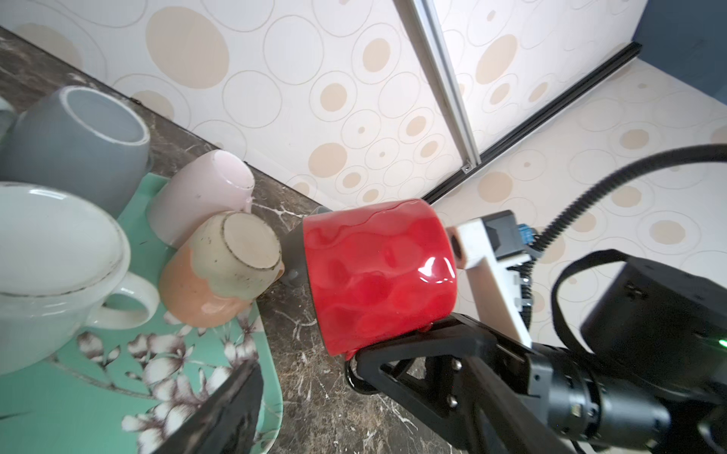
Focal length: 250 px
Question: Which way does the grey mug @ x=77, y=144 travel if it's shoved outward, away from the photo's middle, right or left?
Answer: left

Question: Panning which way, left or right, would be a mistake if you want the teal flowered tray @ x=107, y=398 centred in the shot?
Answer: right

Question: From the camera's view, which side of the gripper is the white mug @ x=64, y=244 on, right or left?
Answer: left

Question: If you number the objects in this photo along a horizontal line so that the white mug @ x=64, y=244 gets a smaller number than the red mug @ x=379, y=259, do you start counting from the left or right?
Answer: left

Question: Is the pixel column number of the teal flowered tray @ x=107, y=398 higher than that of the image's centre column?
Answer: no

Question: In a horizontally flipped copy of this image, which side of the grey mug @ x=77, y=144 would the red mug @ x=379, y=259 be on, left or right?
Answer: left

